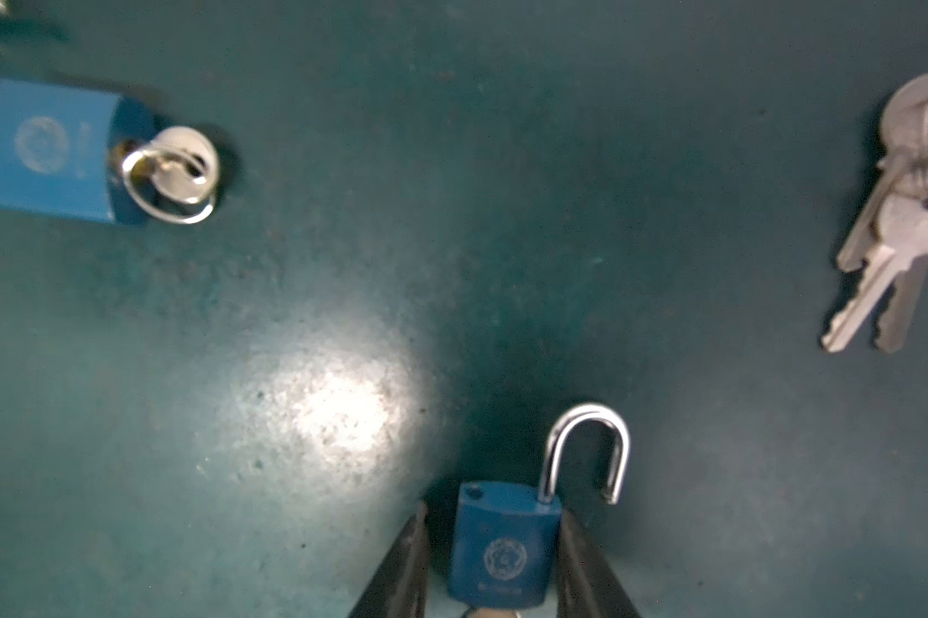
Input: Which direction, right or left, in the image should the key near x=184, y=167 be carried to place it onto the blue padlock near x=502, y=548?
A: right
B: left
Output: A: right
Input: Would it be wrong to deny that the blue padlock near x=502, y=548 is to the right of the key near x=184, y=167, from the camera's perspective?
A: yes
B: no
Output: A: yes
